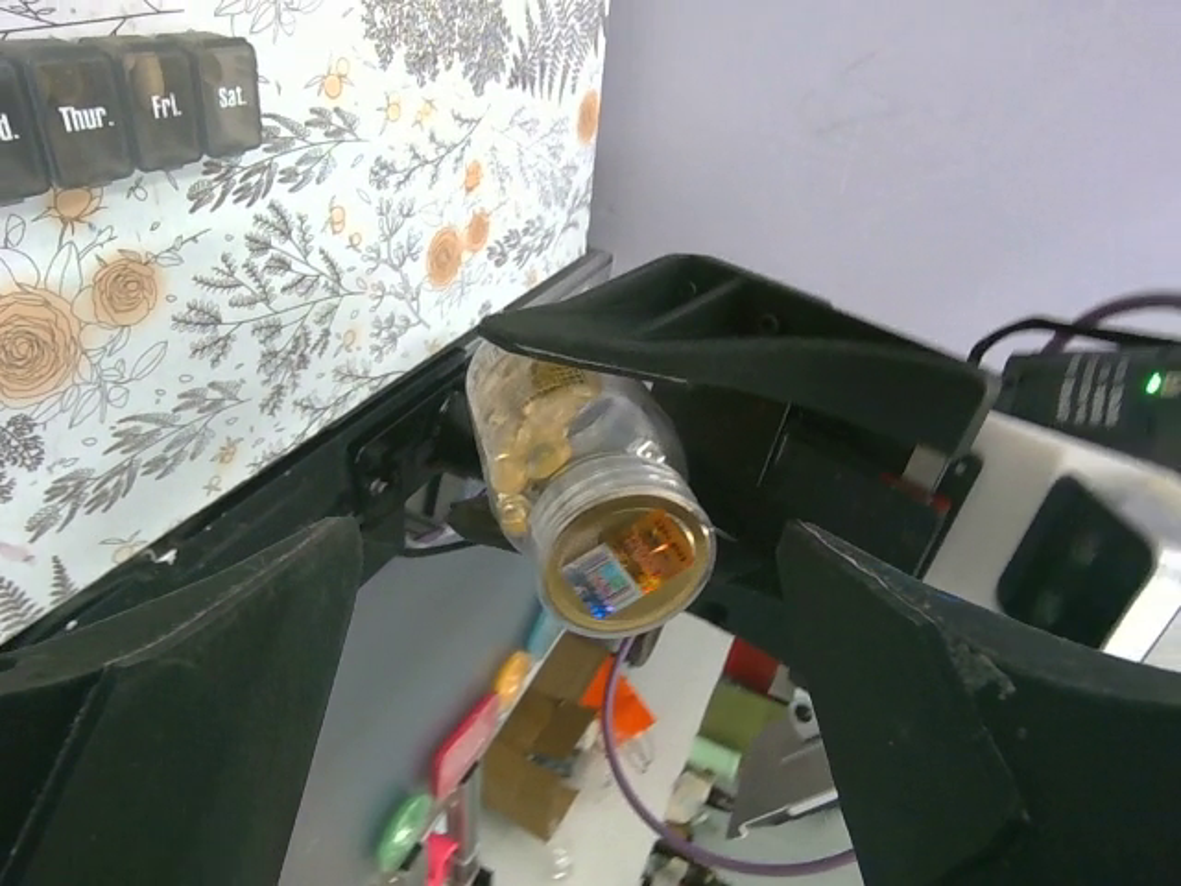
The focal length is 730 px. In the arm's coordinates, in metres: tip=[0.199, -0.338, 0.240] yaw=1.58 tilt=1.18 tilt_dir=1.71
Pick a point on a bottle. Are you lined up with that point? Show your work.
Bottle: at (580, 451)
Where the gripper would land if lowered straight down: (569, 537)
Offset right in the picture: about 0.021 m
Offset up in the picture: about 0.003 m
Picture right, in the arm's axes = (cos(yaw), sin(yaw)) = (cos(1.58), sin(1.58)) = (-0.009, 1.000)
Picture up, in the arm's axes = (-sin(yaw), cos(yaw)) = (-1.000, -0.009)
Move = offset right * picture right + offset up * picture up = 0.021 * (-0.009, 1.000) + 0.003 * (-1.000, -0.009) = (-0.003, 0.021) m
Goal = tip + move = (0.199, -0.338) + (-0.003, 0.021) = (0.196, -0.317) m
Distance to move = sqrt((-0.003)^2 + 0.021^2) = 0.021 m
Lined up (within 0.02 m)? 0.021 >= 0.02, so no
